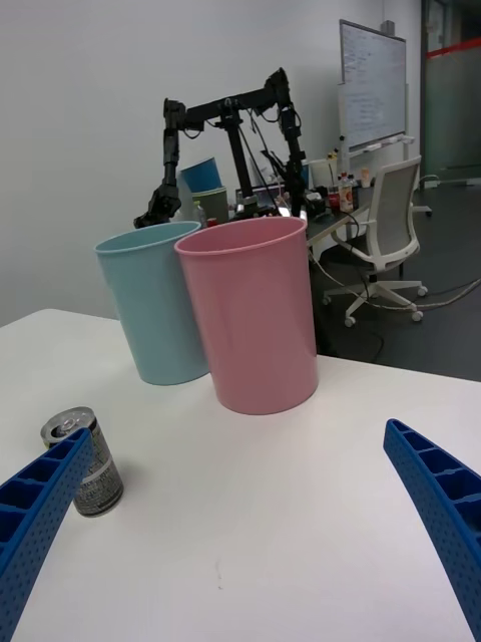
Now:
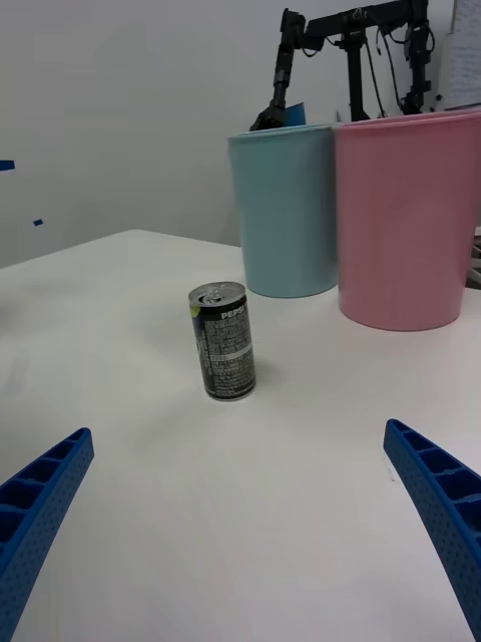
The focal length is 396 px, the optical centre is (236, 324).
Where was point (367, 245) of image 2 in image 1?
[218, 345]
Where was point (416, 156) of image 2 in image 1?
[236, 275]
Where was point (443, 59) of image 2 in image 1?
[340, 105]
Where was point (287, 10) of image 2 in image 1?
[167, 100]
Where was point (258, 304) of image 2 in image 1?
[144, 395]
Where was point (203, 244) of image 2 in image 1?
[109, 323]
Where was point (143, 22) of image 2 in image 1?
[45, 101]
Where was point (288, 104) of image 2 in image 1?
[201, 159]
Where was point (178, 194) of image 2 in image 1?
hidden
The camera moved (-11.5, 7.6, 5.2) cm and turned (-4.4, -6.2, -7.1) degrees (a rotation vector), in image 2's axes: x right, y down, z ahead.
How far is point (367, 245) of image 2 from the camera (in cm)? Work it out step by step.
Match in image 1: (218, 345)
Lens distortion: small
With the camera's turn undone = (218, 345) rotated by (4.4, 6.2, 7.1) degrees = (260, 315)
Disparity in x = 260 - 367 = -107 px
Pixels from centre = 260 - 236 = 24 px
Depth = (focal length * move right - pixels from centre * move ahead) / disparity = (396 * (-11.5) - 24 * 5.2) / (-107) = (-4554 - 124.8) / (-107) = -4678.8 / (-107) = 43.7 cm
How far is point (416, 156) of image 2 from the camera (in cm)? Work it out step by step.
Match in image 1: (236, 275)
Lens distortion: small
With the camera's turn undone = (236, 275) rotated by (4.4, 6.2, 7.1) degrees = (287, 246)
Disparity in x = 287 - 416 = -129 px
Pixels from centre = 287 - 236 = 51 px
Depth = (focal length * move right - pixels from centre * move ahead) / disparity = (396 * (-11.5) - 51 * 5.2) / (-129) = (-4554 - 265.2) / (-129) = -4819.2 / (-129) = 37.4 cm
